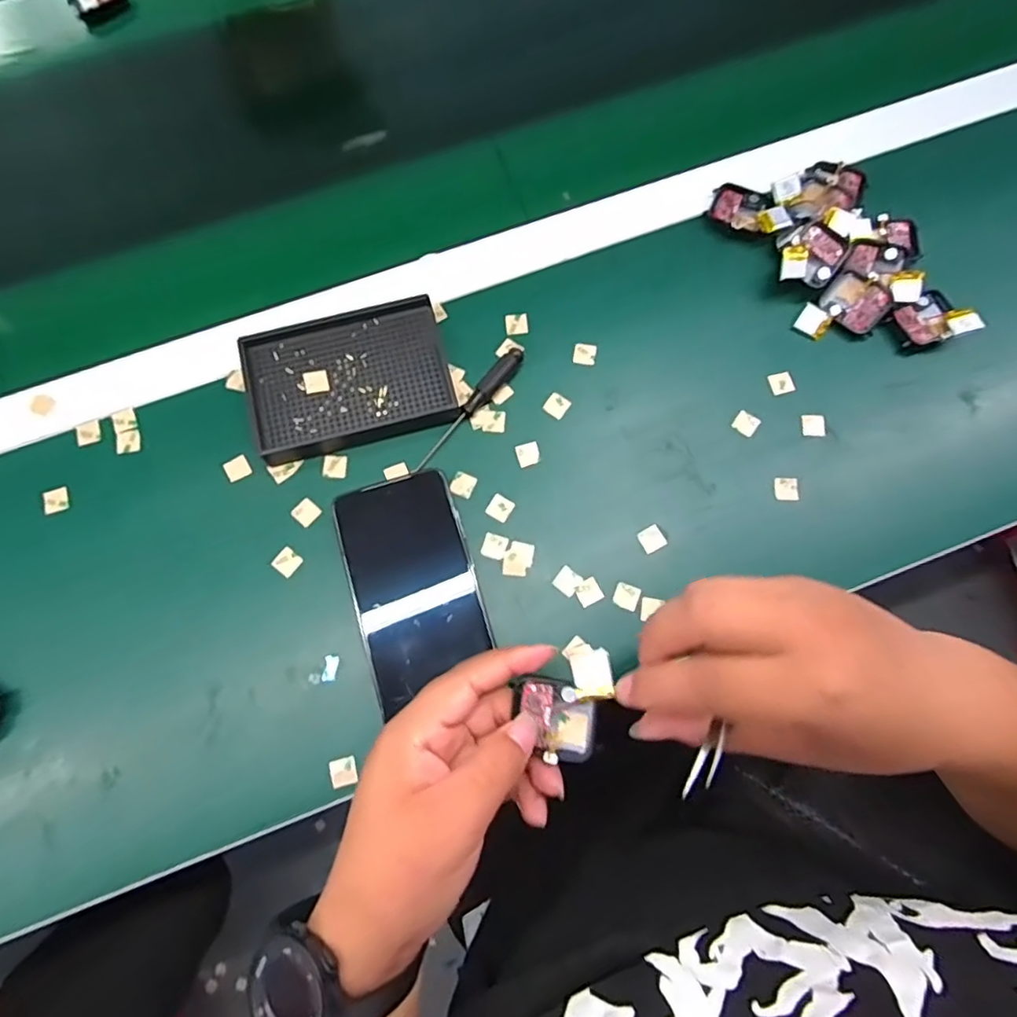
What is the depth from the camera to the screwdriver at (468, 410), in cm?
41.4
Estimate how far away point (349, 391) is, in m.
0.408
